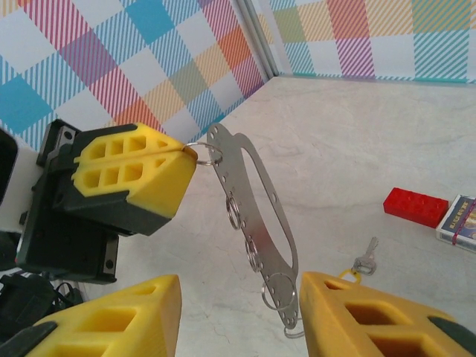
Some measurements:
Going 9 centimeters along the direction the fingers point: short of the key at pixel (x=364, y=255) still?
yes

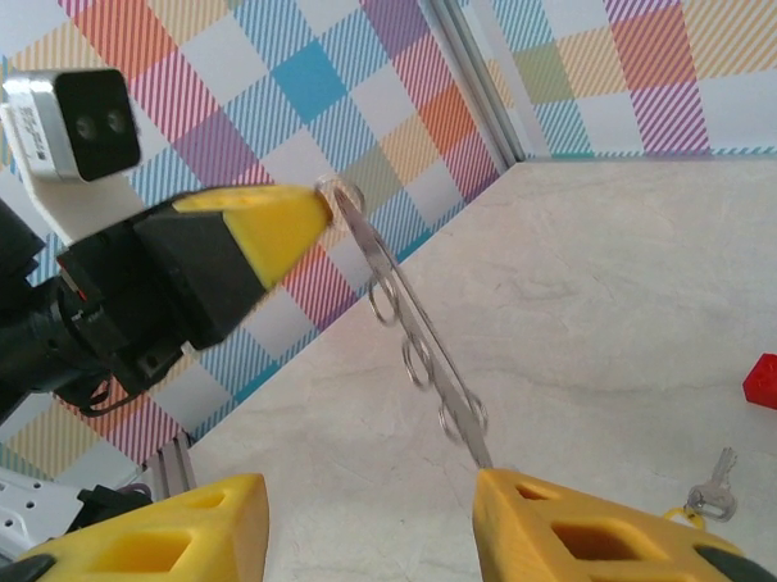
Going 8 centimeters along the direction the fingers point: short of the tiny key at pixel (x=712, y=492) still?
yes

